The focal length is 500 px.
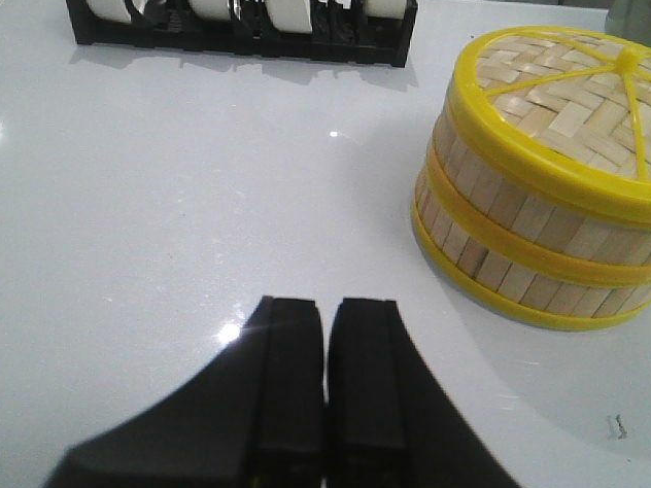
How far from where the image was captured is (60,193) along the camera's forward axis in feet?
1.430

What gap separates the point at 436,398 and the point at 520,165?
0.861 ft

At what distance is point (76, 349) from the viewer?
1.122ft

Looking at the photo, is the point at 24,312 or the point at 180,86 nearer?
the point at 24,312

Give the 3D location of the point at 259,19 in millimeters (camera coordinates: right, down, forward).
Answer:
(-84, -286, 633)

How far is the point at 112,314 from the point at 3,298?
0.256ft

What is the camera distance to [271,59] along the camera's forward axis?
625 mm

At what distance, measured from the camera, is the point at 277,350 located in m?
0.095

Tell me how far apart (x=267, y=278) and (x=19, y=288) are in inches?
6.97

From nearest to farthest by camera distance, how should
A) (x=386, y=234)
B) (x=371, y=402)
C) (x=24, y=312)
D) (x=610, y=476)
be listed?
1. (x=371, y=402)
2. (x=610, y=476)
3. (x=24, y=312)
4. (x=386, y=234)

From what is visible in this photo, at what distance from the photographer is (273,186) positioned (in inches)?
18.49

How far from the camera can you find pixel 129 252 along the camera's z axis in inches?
15.75

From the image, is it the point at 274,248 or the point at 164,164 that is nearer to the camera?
the point at 274,248

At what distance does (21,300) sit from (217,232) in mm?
148

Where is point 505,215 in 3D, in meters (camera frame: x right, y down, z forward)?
(0.122, -0.019, 0.344)

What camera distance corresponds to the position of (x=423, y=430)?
76 millimetres

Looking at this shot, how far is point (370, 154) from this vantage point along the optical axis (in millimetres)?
517

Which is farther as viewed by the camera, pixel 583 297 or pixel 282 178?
pixel 282 178

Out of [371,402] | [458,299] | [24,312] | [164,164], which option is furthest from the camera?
[164,164]

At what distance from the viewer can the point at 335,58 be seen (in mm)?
630

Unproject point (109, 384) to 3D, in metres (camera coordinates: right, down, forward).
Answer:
(-0.137, 0.089, 0.329)

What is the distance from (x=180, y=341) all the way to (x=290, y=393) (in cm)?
29.0

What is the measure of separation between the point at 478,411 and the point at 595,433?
0.077 metres
